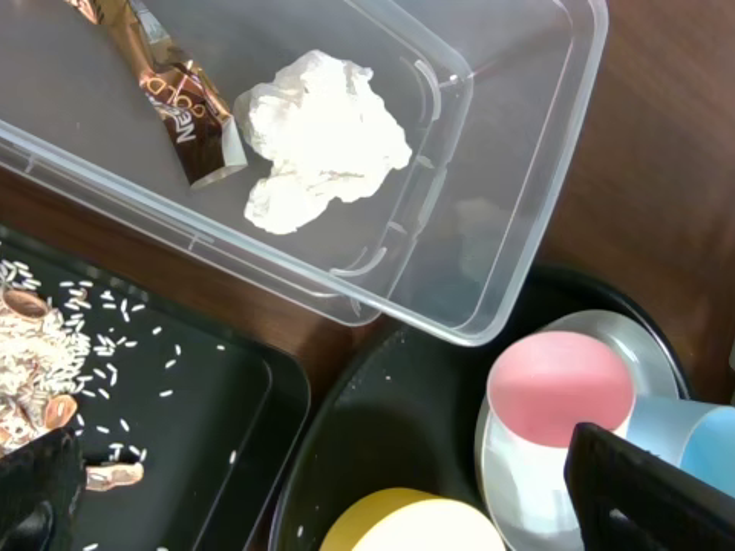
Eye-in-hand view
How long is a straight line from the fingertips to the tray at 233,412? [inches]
~7.8 inches

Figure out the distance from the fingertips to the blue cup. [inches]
~13.3 inches

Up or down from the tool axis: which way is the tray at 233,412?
down

